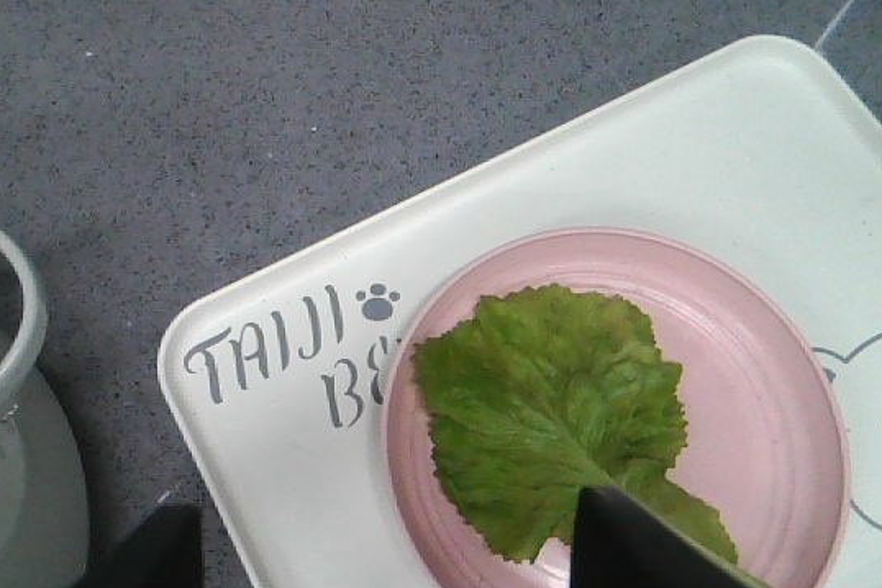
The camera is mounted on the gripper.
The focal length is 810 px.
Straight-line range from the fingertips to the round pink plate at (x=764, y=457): 12.0 inches.
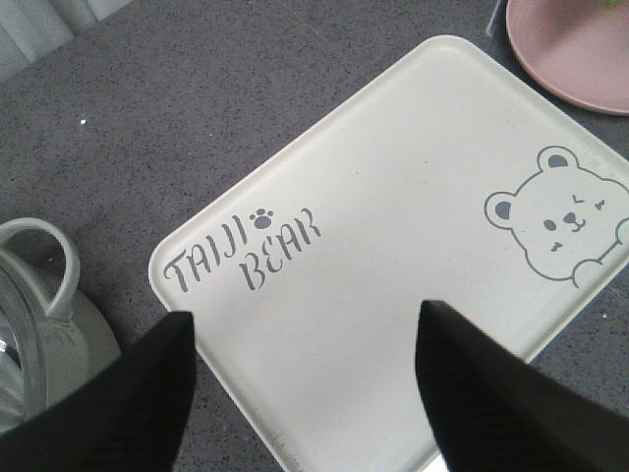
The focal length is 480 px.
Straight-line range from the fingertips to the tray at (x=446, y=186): 13.4 inches.
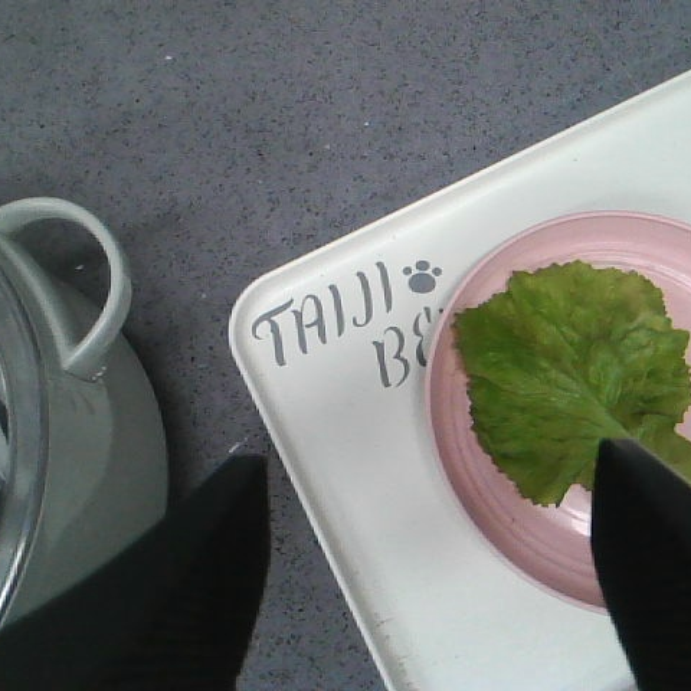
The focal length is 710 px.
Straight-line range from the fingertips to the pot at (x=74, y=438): 7.1 inches.
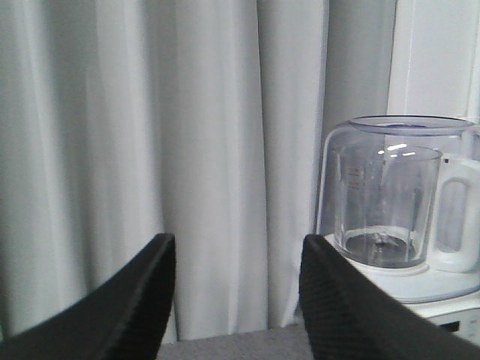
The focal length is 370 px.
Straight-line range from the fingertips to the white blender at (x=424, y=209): 17.7 inches.
